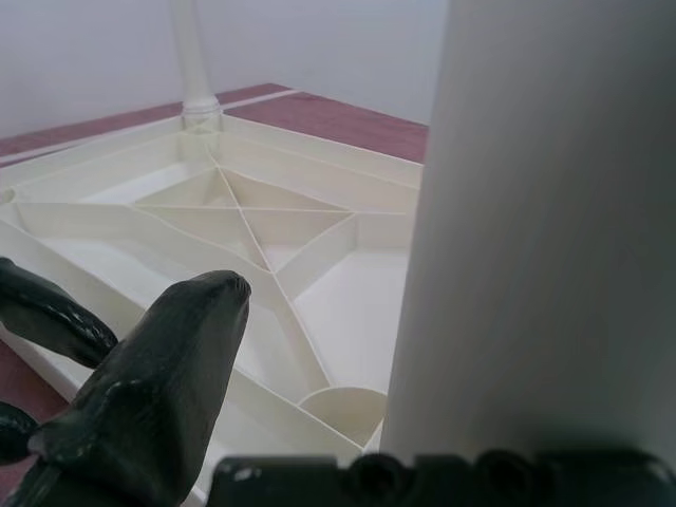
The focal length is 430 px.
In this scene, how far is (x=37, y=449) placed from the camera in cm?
5.6

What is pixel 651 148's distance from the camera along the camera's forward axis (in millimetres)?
49

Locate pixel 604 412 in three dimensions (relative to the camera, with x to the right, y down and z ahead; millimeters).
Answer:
(39, 24, 63)

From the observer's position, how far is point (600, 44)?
5.0 cm

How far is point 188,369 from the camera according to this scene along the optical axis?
0.217ft

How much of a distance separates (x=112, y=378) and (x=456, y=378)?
0.055 metres

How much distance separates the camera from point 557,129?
2.18 inches

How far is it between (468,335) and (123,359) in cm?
5.4

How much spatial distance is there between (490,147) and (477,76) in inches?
0.40

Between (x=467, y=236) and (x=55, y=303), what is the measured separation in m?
0.148

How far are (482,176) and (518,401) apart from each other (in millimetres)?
35

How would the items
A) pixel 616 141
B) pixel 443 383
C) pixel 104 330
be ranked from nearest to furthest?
pixel 616 141 → pixel 443 383 → pixel 104 330

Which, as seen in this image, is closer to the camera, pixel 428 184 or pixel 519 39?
pixel 519 39

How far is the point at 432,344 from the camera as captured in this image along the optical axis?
0.080 meters

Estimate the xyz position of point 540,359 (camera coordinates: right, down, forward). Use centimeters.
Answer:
(3.0, 1.6, 6.3)

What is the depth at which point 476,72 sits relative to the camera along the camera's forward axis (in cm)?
6.1

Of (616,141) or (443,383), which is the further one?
(443,383)

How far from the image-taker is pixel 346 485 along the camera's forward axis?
5.0 cm

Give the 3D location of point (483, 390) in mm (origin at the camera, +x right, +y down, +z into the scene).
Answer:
(24, 23, 71)

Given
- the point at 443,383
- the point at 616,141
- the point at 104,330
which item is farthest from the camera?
the point at 104,330

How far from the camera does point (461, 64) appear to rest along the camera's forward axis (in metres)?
0.065
